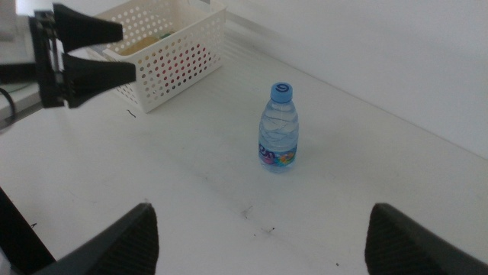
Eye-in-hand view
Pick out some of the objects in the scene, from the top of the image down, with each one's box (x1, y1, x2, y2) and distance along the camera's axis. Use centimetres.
- white plastic basket: [87, 0, 226, 112], 66.9 cm
- clear plastic water bottle: [258, 82, 299, 173], 51.8 cm

